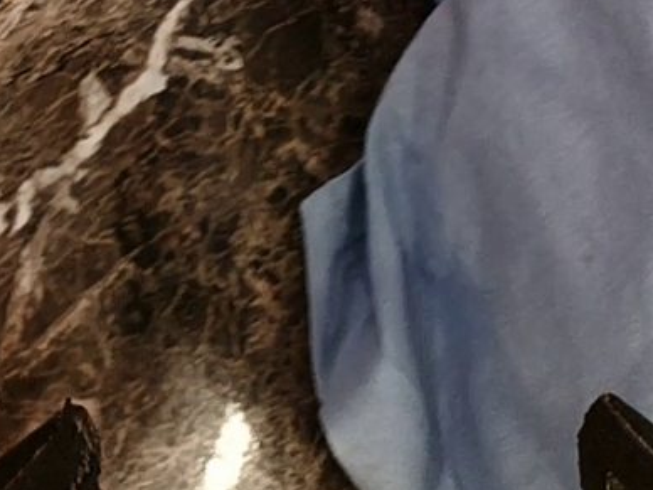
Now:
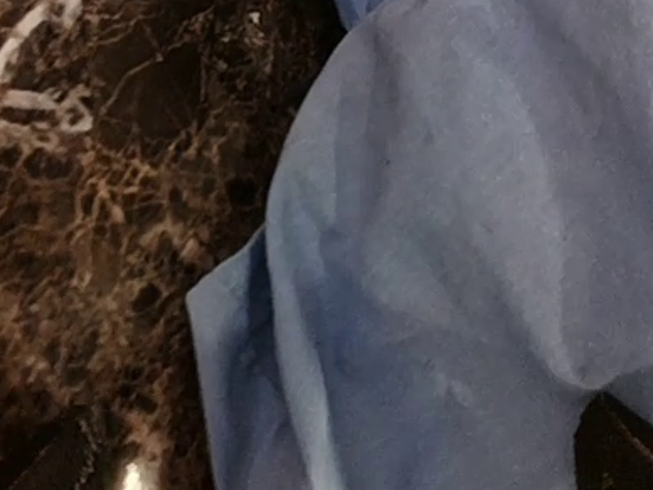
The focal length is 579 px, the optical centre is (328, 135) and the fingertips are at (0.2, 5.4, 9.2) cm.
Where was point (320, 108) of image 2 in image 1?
[412, 62]
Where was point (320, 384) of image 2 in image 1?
[398, 274]
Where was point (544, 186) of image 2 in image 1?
[571, 110]
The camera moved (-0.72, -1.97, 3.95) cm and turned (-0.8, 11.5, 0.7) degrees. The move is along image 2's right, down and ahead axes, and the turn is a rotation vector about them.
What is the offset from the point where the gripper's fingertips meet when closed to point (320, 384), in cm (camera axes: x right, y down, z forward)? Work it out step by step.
In image 1: (398, 274)
Lens distortion: too large to triangulate
Depth ≈ 10.5 cm
Right of the camera ≈ -0.2 cm
Down from the camera ≈ 4.8 cm
From the fingertips = (right, down, depth) - fingertips = (-0.2, 4.8, 10.5) - (0.2, 5.4, 9.2) = (-0.4, -0.6, 1.3) cm
Between the fingers? maybe
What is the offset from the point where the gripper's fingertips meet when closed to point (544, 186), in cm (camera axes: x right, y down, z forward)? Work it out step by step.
In image 1: (571, 110)
Lens distortion: too large to triangulate
Depth ≈ 9.0 cm
Right of the camera = (x - centre x) × depth / focal length = (544 - 328) × 9.0 / 579 = 3.4 cm
Down from the camera = (y - centre y) × depth / focal length = (186 - 135) × 9.0 / 579 = 0.8 cm
From the fingertips = (right, down, depth) - fingertips = (3.4, 0.8, 9.0) - (0.2, 5.4, 9.2) = (3.2, -4.6, -0.2) cm
Between the fingers? no
